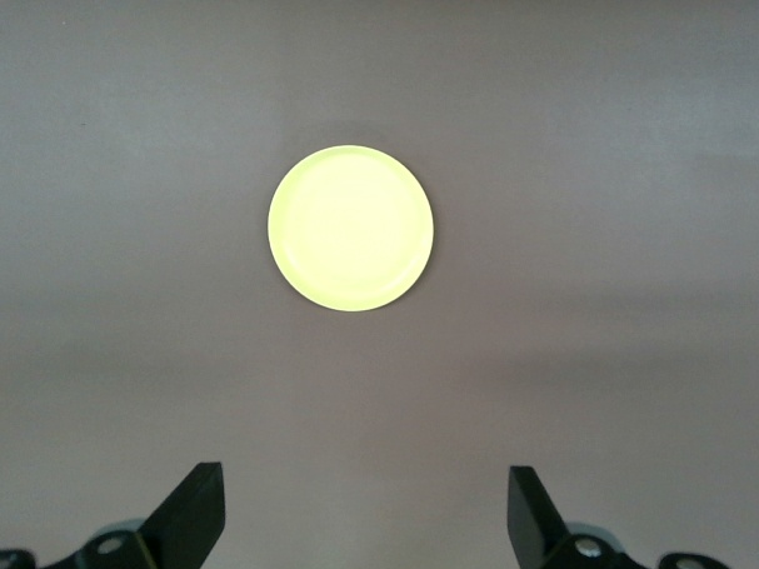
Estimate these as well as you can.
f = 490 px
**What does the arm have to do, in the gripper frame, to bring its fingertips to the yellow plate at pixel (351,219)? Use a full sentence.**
You'd move 1.7 in to the left, 4.3 in up and 15.9 in forward.

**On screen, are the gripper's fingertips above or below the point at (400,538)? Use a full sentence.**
In the photo, the gripper's fingertips are above the point at (400,538).

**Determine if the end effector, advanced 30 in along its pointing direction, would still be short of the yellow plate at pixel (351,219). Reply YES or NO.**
NO

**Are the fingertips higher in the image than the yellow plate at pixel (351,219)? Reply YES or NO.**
NO.

